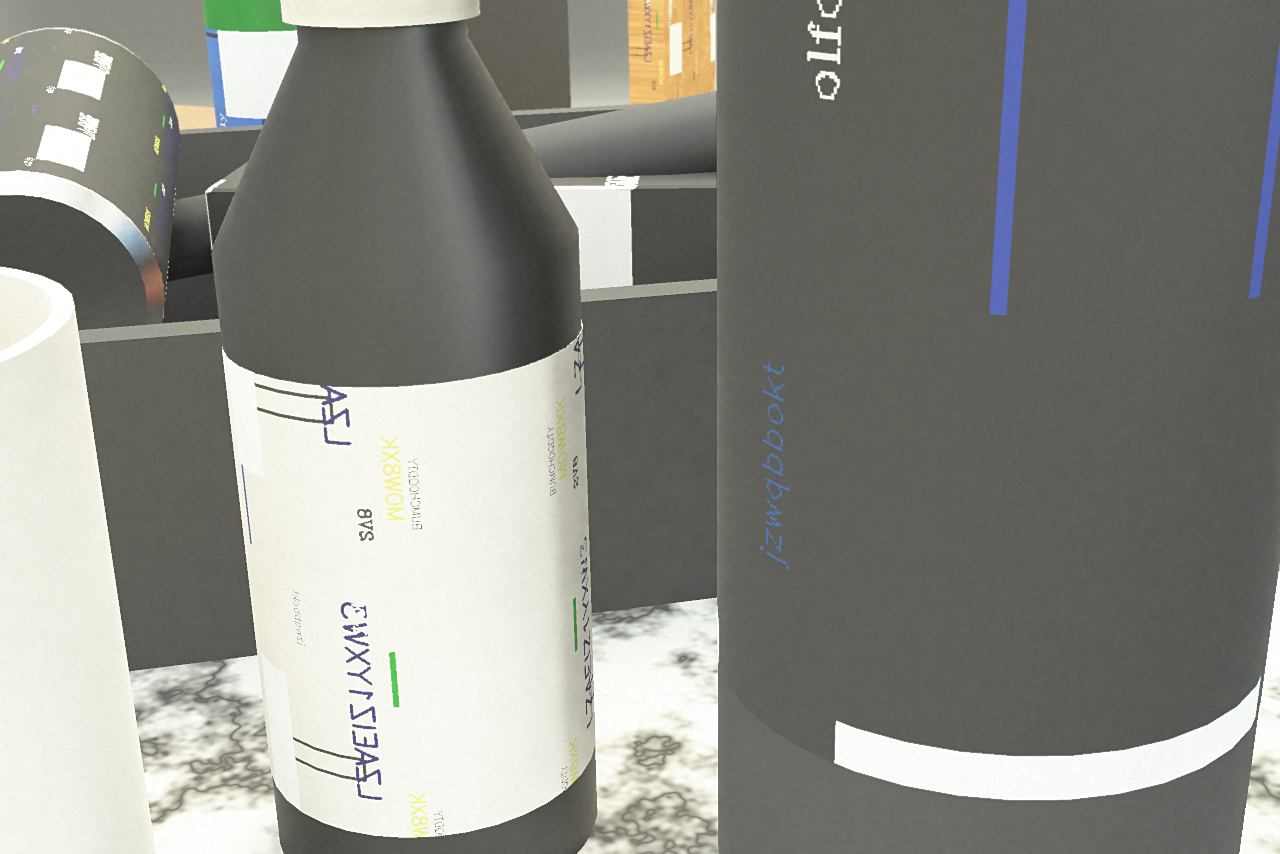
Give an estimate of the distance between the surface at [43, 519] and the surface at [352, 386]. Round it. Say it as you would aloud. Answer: five centimetres
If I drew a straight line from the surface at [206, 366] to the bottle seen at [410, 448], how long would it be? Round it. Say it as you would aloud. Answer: eleven centimetres
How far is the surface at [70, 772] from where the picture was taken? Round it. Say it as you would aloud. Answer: twenty-three centimetres
